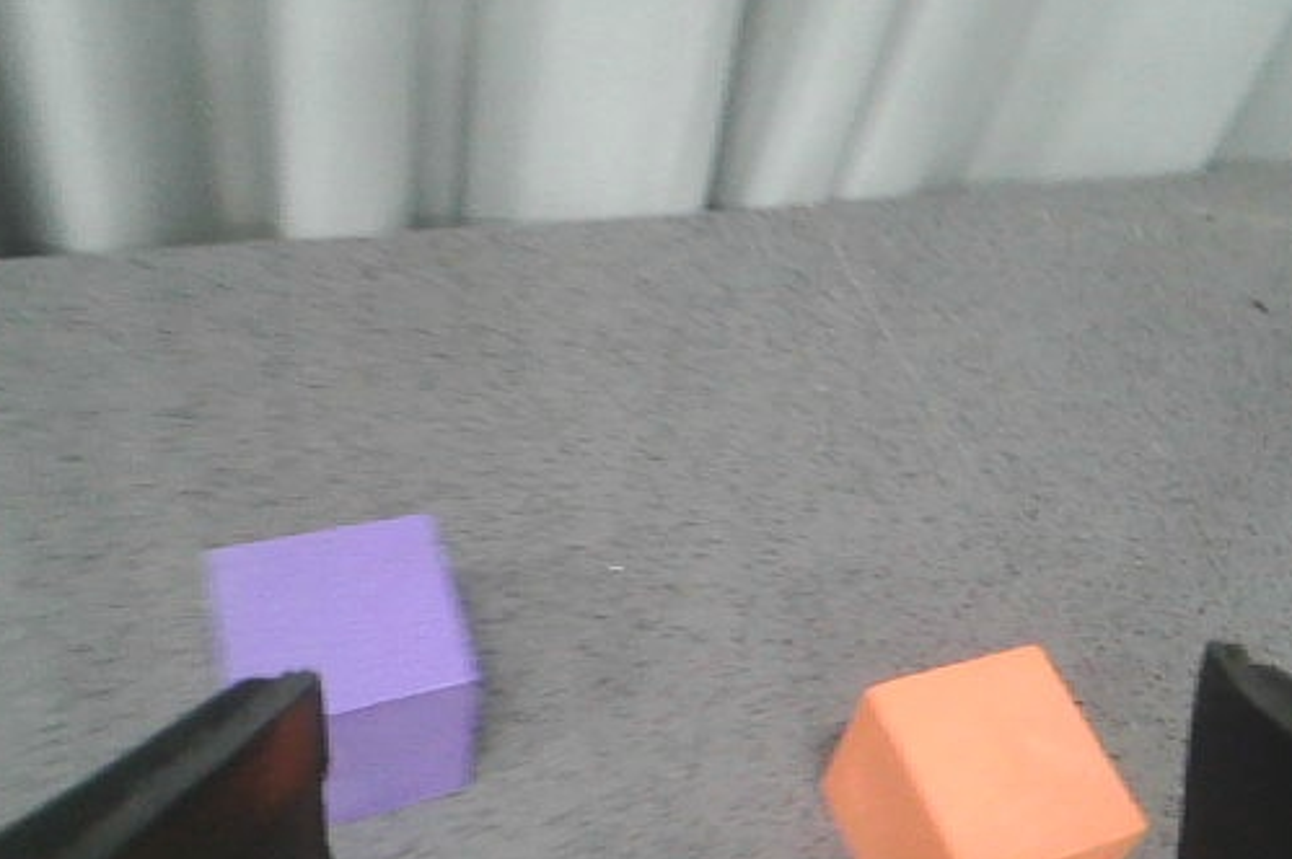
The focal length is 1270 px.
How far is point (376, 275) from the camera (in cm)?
53.2
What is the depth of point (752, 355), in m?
0.54
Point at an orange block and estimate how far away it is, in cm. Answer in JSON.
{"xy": [985, 811], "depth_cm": 34.1}
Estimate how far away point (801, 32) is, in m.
0.56
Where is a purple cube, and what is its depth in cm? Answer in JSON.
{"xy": [356, 606], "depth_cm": 35.0}
